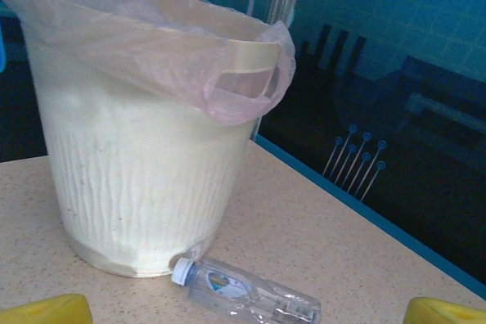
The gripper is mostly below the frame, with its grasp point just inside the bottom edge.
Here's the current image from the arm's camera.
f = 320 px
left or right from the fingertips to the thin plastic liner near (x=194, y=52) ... left
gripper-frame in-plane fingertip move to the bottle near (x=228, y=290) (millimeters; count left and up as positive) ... 21, -194
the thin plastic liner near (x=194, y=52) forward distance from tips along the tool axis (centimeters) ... 19
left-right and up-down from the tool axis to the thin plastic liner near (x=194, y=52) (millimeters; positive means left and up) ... 40, 61
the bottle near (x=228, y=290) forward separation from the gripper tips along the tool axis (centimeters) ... 21
